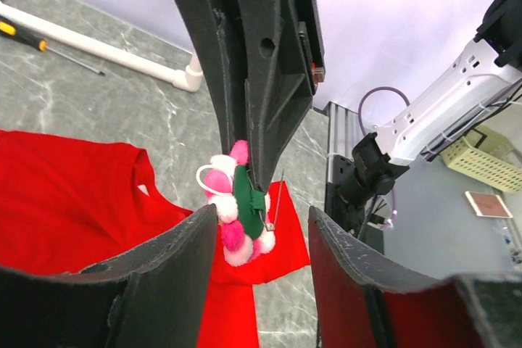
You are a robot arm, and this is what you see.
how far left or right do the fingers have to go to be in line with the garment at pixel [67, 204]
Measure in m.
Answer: I'd say 0.261 m to the left.
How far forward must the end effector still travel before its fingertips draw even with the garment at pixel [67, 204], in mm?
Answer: Something like 139 mm.
